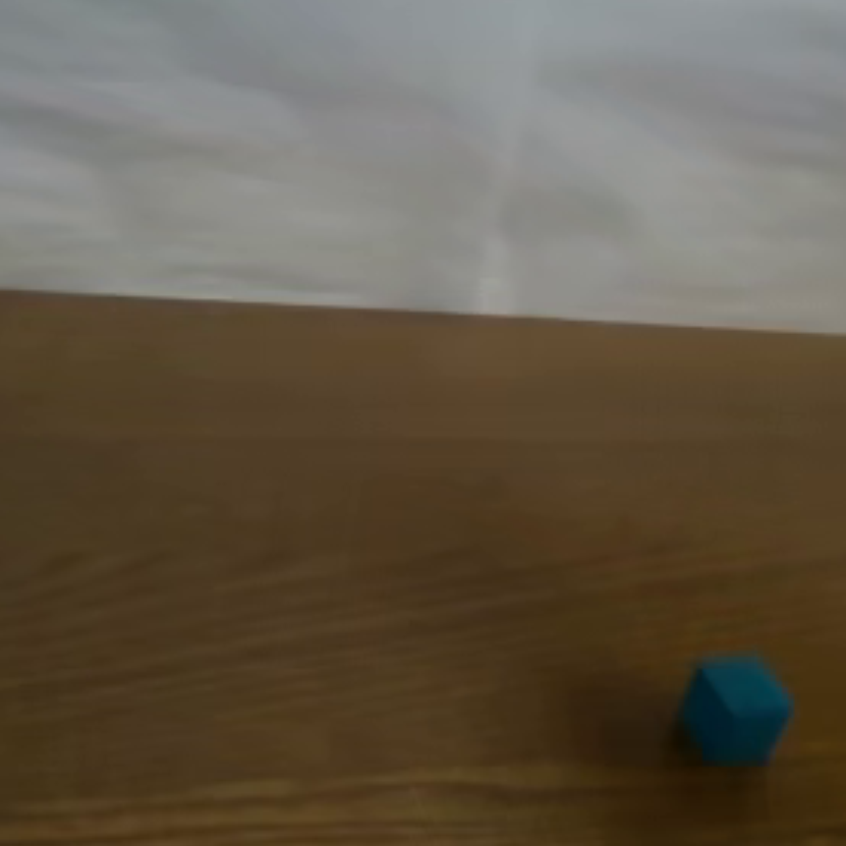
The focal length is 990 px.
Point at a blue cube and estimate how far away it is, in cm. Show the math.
Pixel: (737, 710)
Edges: (679, 711), (792, 711)
Size in pixels = 792 - 679 = 113 px
Real size: about 3.9 cm
Depth = focal length * real size / size in pixels = 990 * 3.9 / 113 = 34.2 cm
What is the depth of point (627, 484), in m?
0.524
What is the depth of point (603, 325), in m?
0.715
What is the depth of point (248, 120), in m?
0.587
